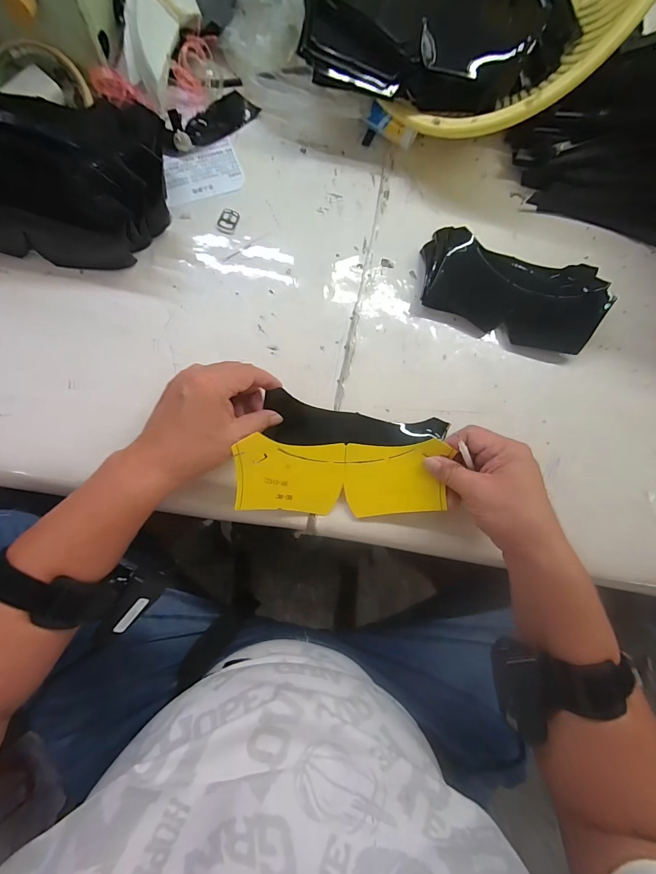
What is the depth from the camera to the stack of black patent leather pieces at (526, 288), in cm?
39.9
